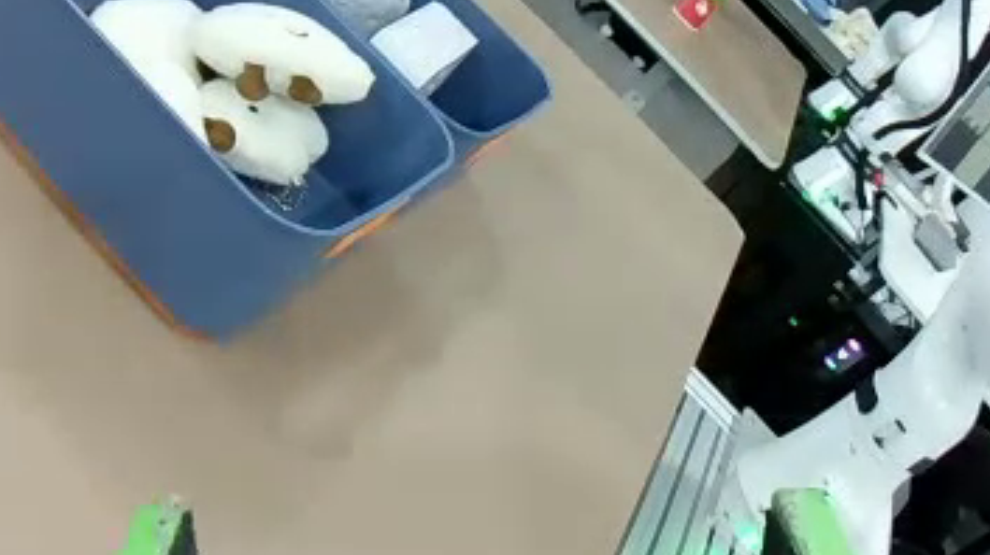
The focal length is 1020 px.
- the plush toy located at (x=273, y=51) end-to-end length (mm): 97
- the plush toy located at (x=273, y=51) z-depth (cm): 53
